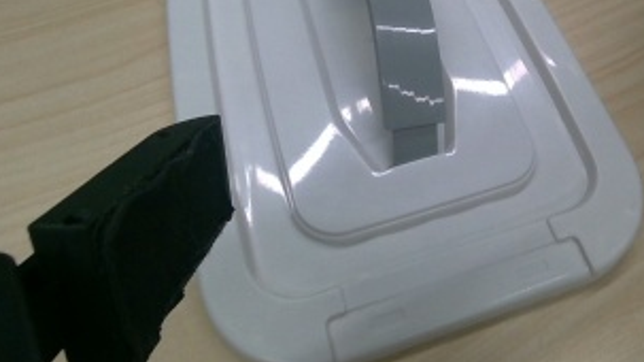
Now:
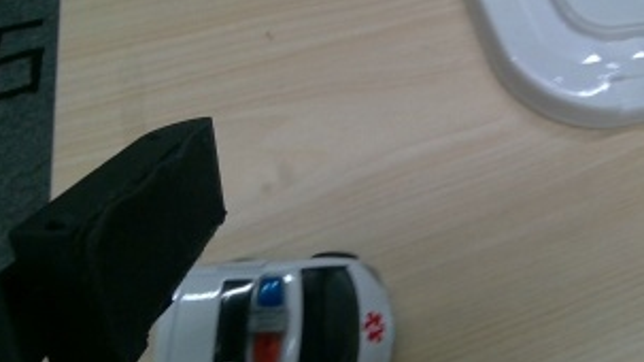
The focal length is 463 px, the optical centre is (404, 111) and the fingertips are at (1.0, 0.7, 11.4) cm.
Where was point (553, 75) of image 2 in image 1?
[253, 335]
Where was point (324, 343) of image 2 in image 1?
out of view
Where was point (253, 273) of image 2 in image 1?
out of view
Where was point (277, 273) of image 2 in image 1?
out of view
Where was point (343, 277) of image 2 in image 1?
out of view
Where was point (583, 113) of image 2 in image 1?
out of view
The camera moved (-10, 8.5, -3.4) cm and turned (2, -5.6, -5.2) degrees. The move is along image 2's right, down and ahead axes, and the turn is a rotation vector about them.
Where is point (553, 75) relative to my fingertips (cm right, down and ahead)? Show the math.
Match in image 1: (253, 335)
Lens distortion: small
With the camera's turn undone = (253, 335) rotated by (-2, 5.6, 5.2) degrees = (280, 336)
Shift in x = 280 - 553 = -273 px
Pixels from centre = 280 - 404 = -124 px
Depth = (focal length × move right - pixels from centre × move ahead) / shift = (463 × (-10) - (-124) × (-3.4)) / (-273) = (-4630 - 421.6) / (-273) = -5051.6 / (-273) = 18.5 cm
Right of the camera = (x - centre x) × depth / focal length = (553 - 404) × 18.5 / 463 = 6.0 cm
Down from the camera = (y - centre y) × depth / focal length = (75 - 111) × 18.5 / 463 = -1.4 cm
Offset = (right, down, depth) - fingertips = (6.0, -1.4, 18.5) - (1.0, 0.7, 11.4) = (5.0, -2.1, 7.1) cm
Would closing now pinch that exact spot? no
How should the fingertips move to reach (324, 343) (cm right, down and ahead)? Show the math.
Match in image 1: out of view, so can't triangulate
Depth ≈ 11.9 cm
Right of the camera = (x - centre x) × depth / focal length = (324 - 404) × 11.9 / 463 = -2.1 cm
Down from the camera = (y - centre y) × depth / focal length = (343 - 111) × 11.9 / 463 = 6.0 cm
Offset = (right, down, depth) - fingertips = (-2.1, 6.0, 11.9) - (1.0, 0.7, 11.4) = (-3.1, 5.3, 0.5) cm
Would closing now pinch that exact spot? no
